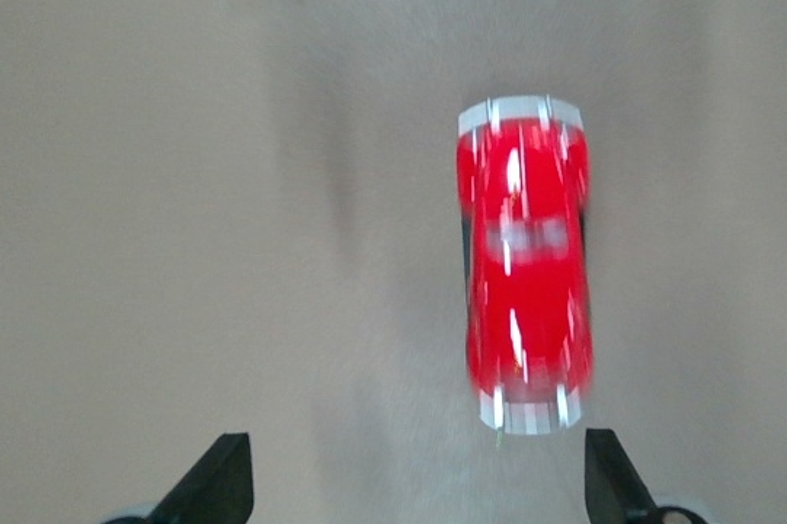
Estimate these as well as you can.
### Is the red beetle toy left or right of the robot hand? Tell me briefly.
Right, no doubt.

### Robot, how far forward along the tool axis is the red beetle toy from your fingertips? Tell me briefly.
Close to 0.7cm.

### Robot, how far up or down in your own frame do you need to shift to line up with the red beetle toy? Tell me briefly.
Looks like 5.1cm up.

